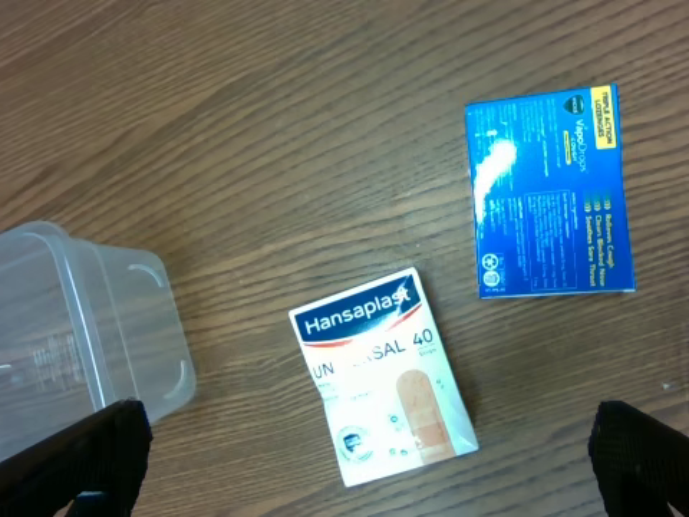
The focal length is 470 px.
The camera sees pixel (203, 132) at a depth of 33.8 cm.
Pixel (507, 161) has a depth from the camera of 25.8 cm.
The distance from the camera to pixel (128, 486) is 9.1 cm.
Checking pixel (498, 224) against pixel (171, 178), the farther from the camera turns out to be pixel (171, 178).
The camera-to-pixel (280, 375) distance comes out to 31.8 cm.
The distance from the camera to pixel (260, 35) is 32.9 cm.
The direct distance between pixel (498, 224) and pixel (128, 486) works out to 22.0 cm.
